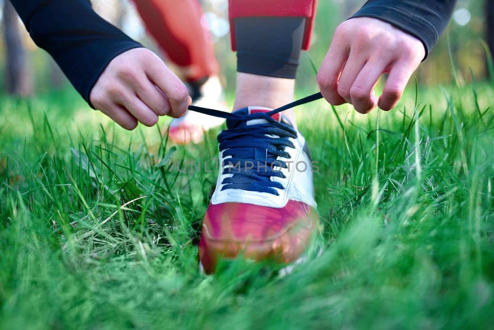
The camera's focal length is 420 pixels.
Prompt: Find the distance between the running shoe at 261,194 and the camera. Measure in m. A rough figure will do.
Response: 0.37

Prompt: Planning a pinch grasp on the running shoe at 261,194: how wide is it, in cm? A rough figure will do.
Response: 9

